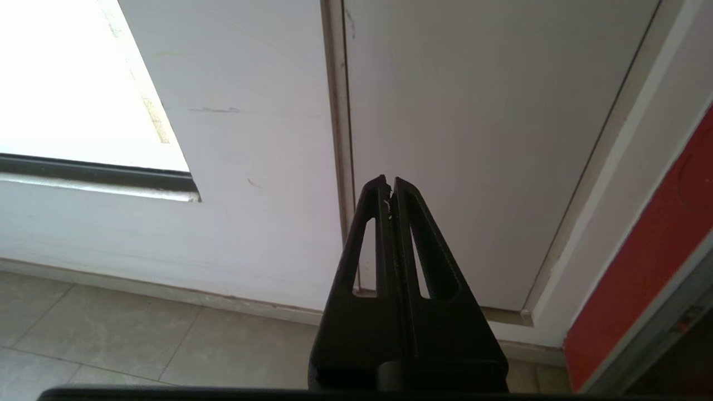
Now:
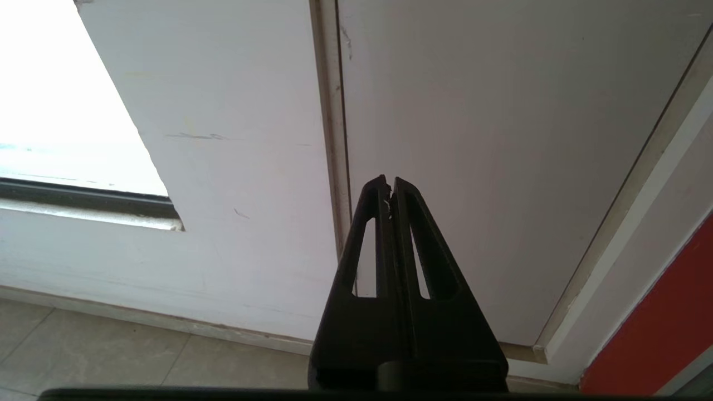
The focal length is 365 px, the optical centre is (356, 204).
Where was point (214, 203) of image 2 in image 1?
[229, 174]
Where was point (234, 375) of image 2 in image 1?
[243, 342]
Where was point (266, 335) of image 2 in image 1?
[273, 305]
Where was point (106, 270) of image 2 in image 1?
[125, 243]
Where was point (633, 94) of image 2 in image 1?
[598, 68]
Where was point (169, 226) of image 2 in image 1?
[187, 198]
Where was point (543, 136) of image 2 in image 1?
[523, 107]
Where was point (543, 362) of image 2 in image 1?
[530, 325]
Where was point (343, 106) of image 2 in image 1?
[347, 81]
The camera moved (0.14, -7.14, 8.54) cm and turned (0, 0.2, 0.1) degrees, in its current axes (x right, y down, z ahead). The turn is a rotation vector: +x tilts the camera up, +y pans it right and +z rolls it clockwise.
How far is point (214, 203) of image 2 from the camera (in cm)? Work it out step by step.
Match in image 1: (229, 174)
Lens distortion: small
Corrected for the turn = (229, 174) rotated by (0, -0.2, -0.1) degrees = (228, 174)
Shift in y = 174 − 203 = -29 px
Pixels from centre = 174 − 204 = -30 px
Depth = (focal length × move down − pixels from centre × move ahead) ÷ shift = (365 × (-7.14) − (-30) × 8.54) ÷ (-29) = (-2606.1 − (-256.2)) ÷ (-29) = -2349.9 ÷ (-29) = 81.0 cm
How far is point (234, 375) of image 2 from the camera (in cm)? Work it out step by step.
Match in image 1: (243, 342)
Lens distortion: small
Corrected for the turn = (243, 342) rotated by (0, -0.2, -0.1) degrees = (242, 342)
Shift in y = 342 − 375 = -33 px
Pixels from centre = 342 − 204 = 138 px
Depth = (focal length × move down − pixels from centre × move ahead) ÷ shift = (365 × (-7.14) − 138 × 8.54) ÷ (-33) = (-2606.1 − 1178.52) ÷ (-33) = -3784.62 ÷ (-33) = 114.7 cm
